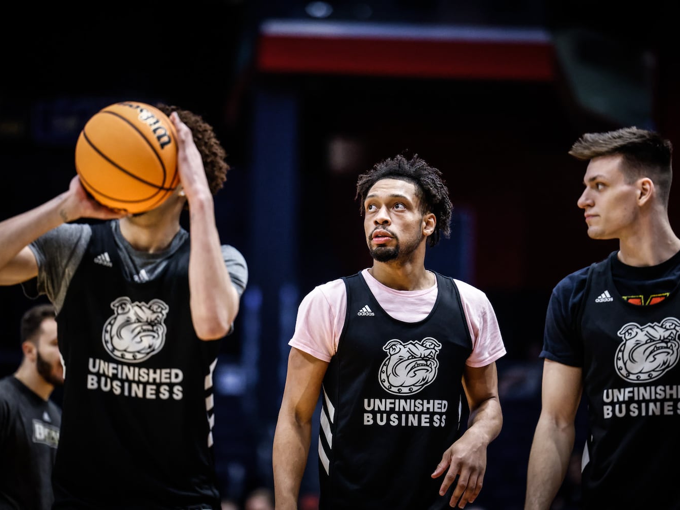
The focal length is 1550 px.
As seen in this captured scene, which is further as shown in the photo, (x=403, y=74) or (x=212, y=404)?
(x=403, y=74)

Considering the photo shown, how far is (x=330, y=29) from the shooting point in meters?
21.5

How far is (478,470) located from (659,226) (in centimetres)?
147

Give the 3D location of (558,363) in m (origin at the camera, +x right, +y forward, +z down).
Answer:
(1.01, 7.13, 0.50)

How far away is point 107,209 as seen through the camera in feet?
21.0

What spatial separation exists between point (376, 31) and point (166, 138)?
1539 cm

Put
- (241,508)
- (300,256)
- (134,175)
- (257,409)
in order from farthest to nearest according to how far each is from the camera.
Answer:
1. (300,256)
2. (257,409)
3. (241,508)
4. (134,175)

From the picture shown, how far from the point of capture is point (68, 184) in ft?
87.3

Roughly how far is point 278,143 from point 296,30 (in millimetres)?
1634

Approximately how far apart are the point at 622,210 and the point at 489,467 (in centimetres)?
1411

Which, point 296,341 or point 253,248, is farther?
point 253,248

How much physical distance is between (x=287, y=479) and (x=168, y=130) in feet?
5.14

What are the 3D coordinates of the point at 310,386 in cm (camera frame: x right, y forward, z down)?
(-13, 686, 58)

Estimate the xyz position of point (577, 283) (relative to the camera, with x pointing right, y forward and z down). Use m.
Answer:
(1.13, 7.33, 0.13)

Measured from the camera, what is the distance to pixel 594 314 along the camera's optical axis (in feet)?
23.1

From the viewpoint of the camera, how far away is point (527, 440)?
70.4 feet

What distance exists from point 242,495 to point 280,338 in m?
3.24

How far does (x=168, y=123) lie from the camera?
6445 mm

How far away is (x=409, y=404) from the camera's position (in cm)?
673

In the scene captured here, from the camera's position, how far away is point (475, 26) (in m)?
21.7

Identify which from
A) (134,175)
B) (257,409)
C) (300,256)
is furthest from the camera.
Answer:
(300,256)

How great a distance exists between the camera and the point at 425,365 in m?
6.83

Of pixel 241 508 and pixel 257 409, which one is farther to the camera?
pixel 257 409
